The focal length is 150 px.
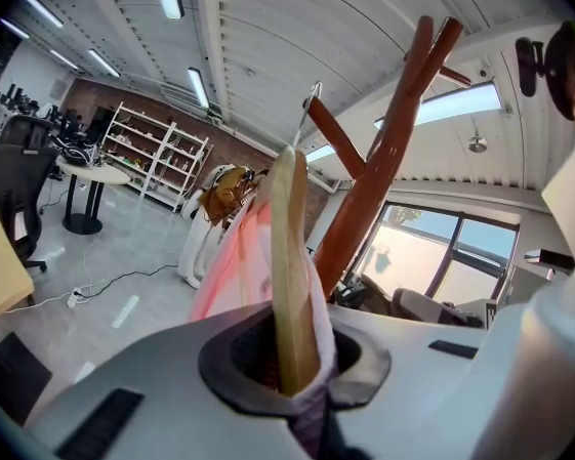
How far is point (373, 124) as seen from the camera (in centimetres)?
175.7

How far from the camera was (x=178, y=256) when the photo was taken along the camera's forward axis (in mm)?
1984

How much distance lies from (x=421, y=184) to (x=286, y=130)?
305.3cm

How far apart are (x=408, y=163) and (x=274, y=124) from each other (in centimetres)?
292.7

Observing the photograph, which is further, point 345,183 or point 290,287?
point 345,183

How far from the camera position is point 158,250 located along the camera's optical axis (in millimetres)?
1823

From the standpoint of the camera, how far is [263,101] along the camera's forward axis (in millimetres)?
2425

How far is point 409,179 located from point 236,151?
427.0 cm

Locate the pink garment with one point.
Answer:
(231, 264)

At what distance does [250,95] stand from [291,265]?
351.5 cm

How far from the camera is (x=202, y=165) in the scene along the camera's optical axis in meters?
3.67

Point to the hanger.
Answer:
(288,264)

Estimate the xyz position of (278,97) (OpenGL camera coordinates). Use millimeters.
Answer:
(-165, 2262, -2152)

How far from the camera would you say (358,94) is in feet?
4.58

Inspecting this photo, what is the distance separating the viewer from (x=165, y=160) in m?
3.17

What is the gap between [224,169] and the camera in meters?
1.59

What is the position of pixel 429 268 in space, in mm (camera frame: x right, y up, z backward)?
(2324, -656, -1962)

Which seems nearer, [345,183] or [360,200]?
[360,200]

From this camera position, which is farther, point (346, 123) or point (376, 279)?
point (376, 279)
